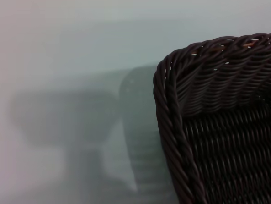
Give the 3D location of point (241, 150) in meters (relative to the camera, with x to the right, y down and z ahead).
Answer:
(0.124, 0.057, 0.332)

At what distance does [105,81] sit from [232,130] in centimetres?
16.5

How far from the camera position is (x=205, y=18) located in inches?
16.76

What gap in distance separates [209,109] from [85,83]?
6.05 inches

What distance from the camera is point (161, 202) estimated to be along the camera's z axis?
1.015 feet

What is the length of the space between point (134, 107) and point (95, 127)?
0.182 feet

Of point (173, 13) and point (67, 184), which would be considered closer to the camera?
point (67, 184)

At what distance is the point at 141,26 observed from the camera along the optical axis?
0.392 meters

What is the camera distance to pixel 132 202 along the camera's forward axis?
0.989 feet

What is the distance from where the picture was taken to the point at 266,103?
36.7 centimetres

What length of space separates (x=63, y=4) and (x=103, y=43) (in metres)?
0.077

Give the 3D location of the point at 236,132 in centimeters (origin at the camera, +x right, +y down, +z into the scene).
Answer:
(12.1, 3.7, 34.0)

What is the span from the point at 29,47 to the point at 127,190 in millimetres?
207

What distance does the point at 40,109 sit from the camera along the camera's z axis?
0.316 metres

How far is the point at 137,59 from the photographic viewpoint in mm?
371

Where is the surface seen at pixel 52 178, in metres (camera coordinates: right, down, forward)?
(-0.087, 0.080, 0.292)

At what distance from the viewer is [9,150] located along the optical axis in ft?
0.962

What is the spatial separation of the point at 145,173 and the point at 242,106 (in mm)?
151

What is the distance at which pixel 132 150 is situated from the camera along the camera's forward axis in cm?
32.3
